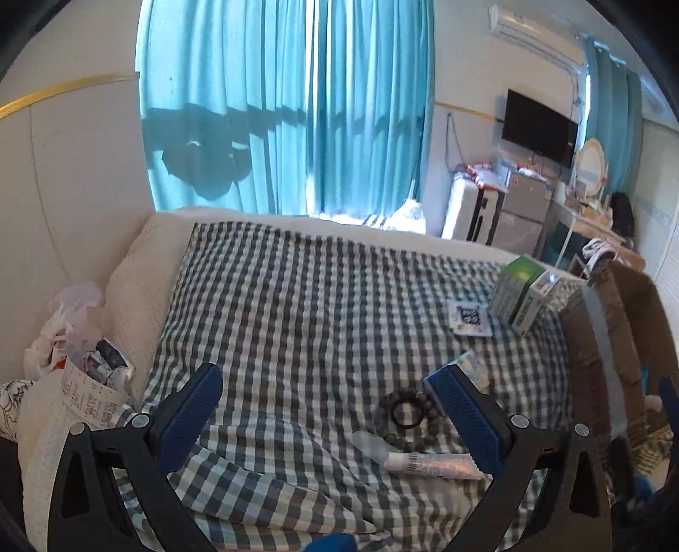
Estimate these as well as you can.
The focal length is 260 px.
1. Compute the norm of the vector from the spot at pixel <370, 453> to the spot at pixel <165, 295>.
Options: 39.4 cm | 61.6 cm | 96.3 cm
39.4 cm
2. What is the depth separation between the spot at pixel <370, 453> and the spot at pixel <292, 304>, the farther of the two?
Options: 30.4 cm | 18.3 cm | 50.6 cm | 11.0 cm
11.0 cm
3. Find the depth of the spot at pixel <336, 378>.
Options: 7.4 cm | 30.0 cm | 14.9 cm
30.0 cm
